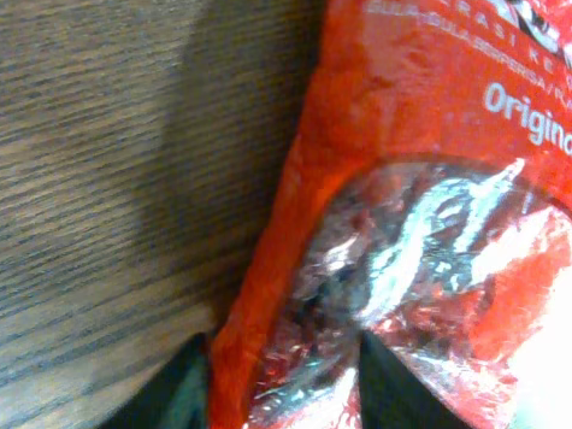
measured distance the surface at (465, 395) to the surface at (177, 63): 11 cm
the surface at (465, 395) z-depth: 11 cm
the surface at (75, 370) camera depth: 9 cm
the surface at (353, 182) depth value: 8 cm
